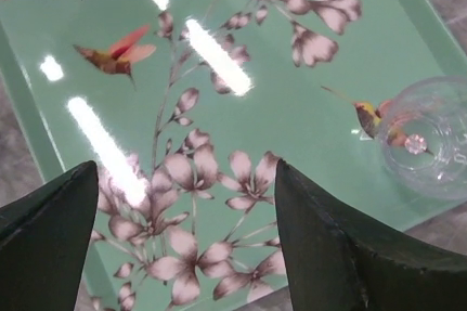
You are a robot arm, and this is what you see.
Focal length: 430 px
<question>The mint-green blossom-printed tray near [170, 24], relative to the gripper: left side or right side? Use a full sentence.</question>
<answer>Measured against the claw, the mint-green blossom-printed tray near [170, 24] lies left.</answer>
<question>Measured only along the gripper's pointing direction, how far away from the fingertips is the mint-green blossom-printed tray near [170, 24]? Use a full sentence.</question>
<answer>In the gripper's forward direction, the gap from the tips to the mint-green blossom-printed tray near [170, 24] measures 7.6 inches.</answer>
